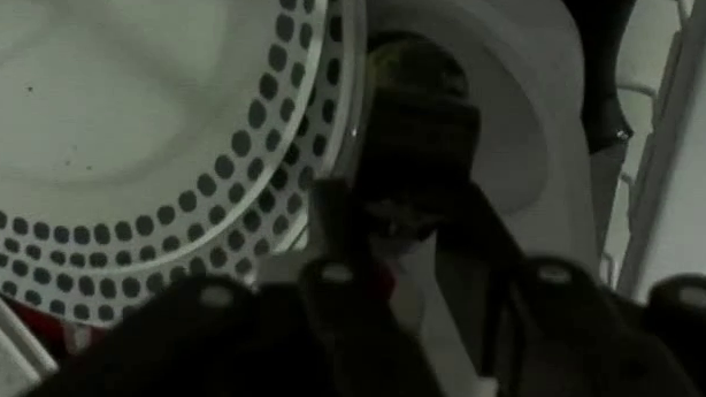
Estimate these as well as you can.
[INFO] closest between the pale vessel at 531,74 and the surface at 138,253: the pale vessel at 531,74
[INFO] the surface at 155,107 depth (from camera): 11.4 inches
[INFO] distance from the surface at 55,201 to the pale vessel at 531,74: 7.4 inches
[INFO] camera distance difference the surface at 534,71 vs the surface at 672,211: 2.3 inches
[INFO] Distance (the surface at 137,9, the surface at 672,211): 6.9 inches
